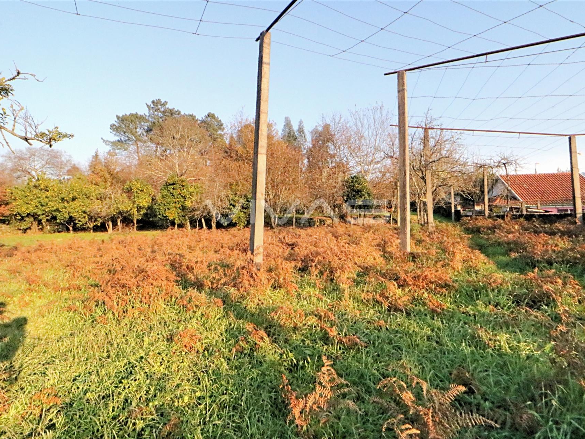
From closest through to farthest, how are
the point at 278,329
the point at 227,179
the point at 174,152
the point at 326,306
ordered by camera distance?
the point at 278,329 → the point at 326,306 → the point at 227,179 → the point at 174,152

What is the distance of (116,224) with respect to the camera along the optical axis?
23.7 metres

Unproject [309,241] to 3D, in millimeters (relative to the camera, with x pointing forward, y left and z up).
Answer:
(9847, -608, -737)

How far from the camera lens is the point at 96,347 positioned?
3.57 m

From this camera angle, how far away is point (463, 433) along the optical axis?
2.10 m

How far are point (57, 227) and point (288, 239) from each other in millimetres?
20838

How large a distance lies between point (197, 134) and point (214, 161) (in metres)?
7.59

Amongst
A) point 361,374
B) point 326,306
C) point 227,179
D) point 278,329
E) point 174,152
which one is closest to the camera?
point 361,374

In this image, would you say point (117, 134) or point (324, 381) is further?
point (117, 134)

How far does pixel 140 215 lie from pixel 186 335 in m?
21.4

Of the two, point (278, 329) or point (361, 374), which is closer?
point (361, 374)

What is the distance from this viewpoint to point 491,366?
289 cm

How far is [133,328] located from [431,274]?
5.01 meters

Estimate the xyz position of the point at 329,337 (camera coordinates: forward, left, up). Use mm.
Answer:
(3604, -466, -1466)

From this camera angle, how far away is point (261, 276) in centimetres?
548

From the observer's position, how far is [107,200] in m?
20.9

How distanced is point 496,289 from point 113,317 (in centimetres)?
627

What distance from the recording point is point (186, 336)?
360 centimetres

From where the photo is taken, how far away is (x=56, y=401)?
2708 millimetres

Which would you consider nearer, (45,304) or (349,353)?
(349,353)

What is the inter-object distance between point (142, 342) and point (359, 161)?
72.9ft

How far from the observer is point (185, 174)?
25127 mm

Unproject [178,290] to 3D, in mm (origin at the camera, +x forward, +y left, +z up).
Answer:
(5185, 2010, -1256)
